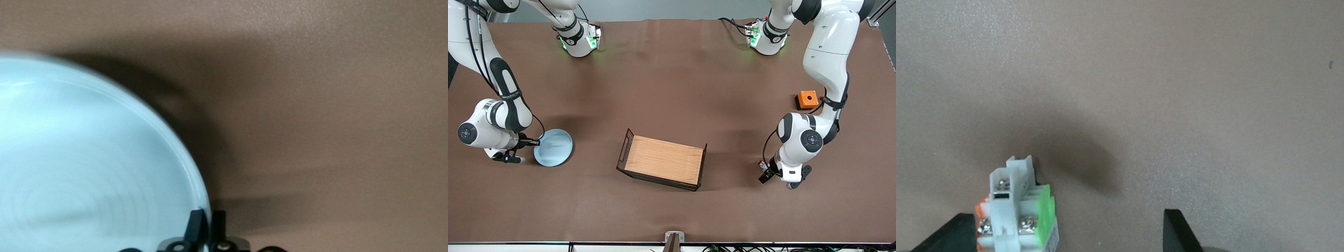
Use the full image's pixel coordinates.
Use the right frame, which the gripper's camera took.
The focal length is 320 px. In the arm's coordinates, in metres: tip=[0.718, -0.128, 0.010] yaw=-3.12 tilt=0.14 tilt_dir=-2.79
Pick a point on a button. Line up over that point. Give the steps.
Button: at (1017, 227)
Spot straight below the gripper: (1067, 216)
Offset right in the image ≈ -0.024 m
Offset up in the image ≈ 0.011 m (measured parallel to the ground, though from here the point appears below the landing spot)
Image right, in the arm's axes = (cos(yaw), sin(yaw)) = (cos(-3.12), sin(-3.12)) = (-1.000, -0.022)
Image up, in the arm's axes = (-sin(yaw), cos(yaw)) = (0.022, -1.000)
Move = offset right * image right + offset up * image up = -0.024 * (-1.000, -0.022) + 0.011 * (0.022, -1.000) = (0.024, -0.010) m
Goal = tip + move = (0.718, -0.128) + (0.024, -0.010) = (0.742, -0.138) m
Length of the move = sqrt(0.024^2 + (-0.010)^2) = 0.026 m
Lined up already (within 0.02 m)? 0.026 >= 0.02, so no
